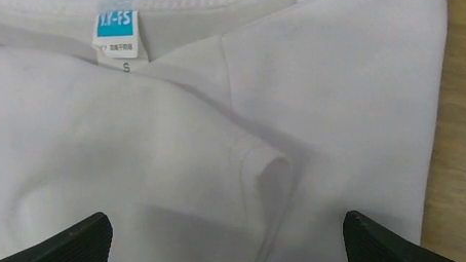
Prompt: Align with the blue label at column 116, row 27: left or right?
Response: left

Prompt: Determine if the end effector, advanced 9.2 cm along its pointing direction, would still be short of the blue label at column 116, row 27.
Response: nope

